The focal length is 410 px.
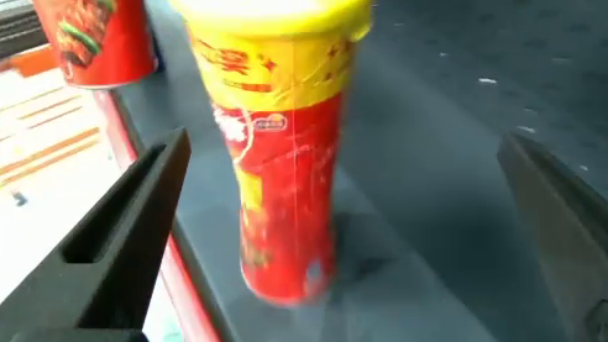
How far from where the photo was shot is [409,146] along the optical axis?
1.256 ft

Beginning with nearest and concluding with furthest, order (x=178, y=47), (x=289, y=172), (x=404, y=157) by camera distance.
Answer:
(x=289, y=172) < (x=404, y=157) < (x=178, y=47)

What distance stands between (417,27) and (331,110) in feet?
1.082

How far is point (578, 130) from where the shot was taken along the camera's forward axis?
313 millimetres

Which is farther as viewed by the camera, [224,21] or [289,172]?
[289,172]

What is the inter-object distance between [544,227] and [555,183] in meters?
0.011

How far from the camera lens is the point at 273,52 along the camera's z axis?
120 millimetres

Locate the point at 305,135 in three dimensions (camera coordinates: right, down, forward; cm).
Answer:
(0.1, -1.3, 15.0)

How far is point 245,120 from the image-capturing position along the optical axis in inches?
5.66

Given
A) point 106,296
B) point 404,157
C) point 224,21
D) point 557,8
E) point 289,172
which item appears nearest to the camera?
point 106,296

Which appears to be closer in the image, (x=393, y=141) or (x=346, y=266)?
(x=346, y=266)

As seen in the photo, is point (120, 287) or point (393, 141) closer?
point (120, 287)

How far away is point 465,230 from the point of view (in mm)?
315

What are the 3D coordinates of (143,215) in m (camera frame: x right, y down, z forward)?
(-0.035, 0.010, 0.091)

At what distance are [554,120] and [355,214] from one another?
0.184 metres

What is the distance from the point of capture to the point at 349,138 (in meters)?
0.393

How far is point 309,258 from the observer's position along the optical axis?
22.6 cm

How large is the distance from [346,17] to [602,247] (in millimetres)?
86

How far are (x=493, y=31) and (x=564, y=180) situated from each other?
30.0 cm

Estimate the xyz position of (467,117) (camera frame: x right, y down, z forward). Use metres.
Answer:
(0.168, -0.055, 0.407)

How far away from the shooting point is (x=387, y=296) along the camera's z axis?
0.280m

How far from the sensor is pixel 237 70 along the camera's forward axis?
128 millimetres

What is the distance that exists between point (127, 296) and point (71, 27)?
0.803 feet
